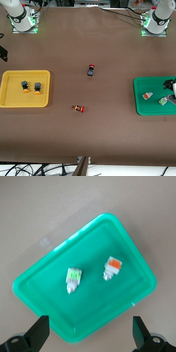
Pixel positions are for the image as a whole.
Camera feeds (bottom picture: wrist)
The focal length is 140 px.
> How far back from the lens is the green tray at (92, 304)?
about 17.3 inches
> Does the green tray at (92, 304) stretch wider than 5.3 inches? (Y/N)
Y
